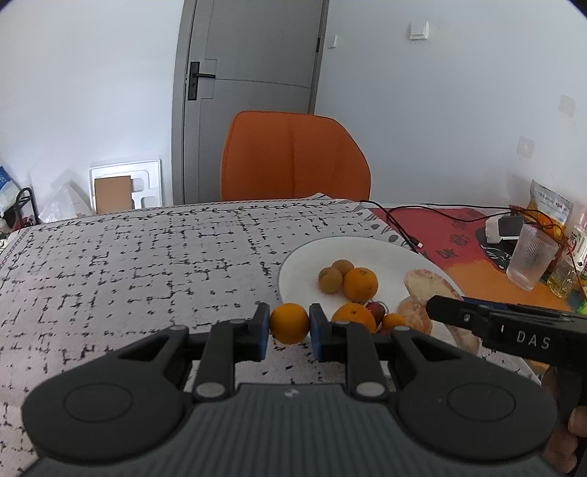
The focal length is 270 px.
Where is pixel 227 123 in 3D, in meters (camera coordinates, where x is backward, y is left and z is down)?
(-1.462, 0.378, -0.719)

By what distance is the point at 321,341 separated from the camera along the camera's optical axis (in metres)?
0.099

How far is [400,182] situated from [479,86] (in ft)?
1.741

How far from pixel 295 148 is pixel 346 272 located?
0.572 metres

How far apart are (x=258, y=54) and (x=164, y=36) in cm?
57.0

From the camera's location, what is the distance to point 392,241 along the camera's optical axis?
0.413m

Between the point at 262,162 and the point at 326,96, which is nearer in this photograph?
the point at 262,162

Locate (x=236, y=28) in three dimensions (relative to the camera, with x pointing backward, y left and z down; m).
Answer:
(-1.165, 0.314, -1.237)

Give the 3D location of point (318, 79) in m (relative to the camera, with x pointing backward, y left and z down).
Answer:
(-1.500, -0.174, -1.054)

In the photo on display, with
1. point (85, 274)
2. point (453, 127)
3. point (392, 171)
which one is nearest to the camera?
point (85, 274)

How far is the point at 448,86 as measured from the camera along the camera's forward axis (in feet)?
2.368

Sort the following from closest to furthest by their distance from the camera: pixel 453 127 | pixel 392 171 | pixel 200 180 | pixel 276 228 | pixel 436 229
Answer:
1. pixel 276 228
2. pixel 436 229
3. pixel 453 127
4. pixel 392 171
5. pixel 200 180

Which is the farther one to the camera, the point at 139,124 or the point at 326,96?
the point at 326,96

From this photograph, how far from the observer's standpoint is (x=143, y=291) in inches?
9.87

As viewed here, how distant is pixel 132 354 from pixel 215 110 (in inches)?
62.95

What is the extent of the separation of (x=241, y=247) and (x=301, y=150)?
0.514 meters

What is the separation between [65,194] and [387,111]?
5.603 feet

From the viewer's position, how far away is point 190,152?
4.792ft

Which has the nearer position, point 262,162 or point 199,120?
point 262,162

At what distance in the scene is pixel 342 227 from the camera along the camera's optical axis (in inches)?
17.17

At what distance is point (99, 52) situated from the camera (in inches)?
36.49

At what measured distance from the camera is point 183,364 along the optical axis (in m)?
0.080

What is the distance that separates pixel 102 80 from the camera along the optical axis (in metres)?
1.029
